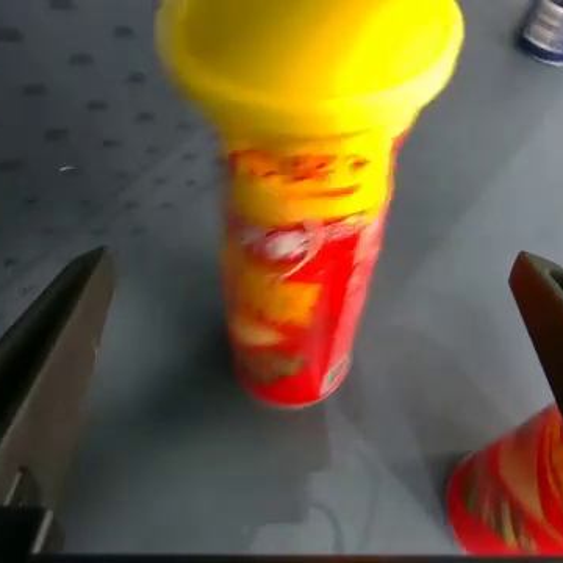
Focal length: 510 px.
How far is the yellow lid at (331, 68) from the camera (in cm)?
11.7
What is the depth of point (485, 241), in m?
0.33
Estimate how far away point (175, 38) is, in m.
0.12
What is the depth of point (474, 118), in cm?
39.4
